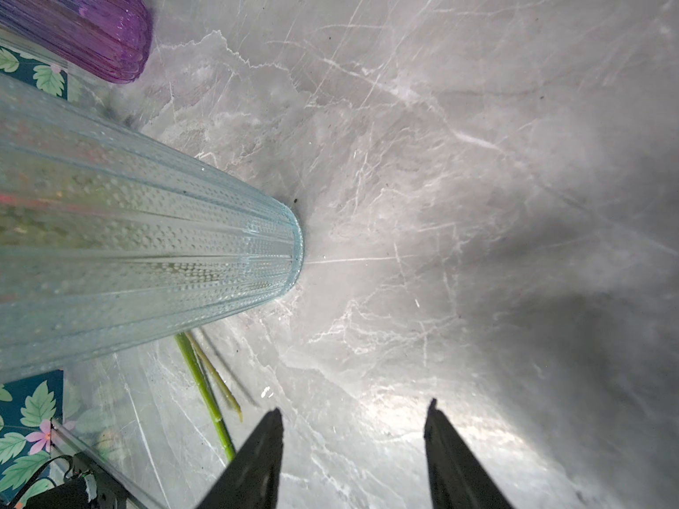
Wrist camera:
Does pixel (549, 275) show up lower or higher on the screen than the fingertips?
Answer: higher
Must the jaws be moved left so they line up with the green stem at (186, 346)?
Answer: yes
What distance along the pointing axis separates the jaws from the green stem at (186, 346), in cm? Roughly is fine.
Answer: 15 cm
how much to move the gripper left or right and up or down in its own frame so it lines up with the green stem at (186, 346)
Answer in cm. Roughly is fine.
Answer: left 15 cm, down 10 cm
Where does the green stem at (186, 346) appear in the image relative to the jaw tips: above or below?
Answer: above
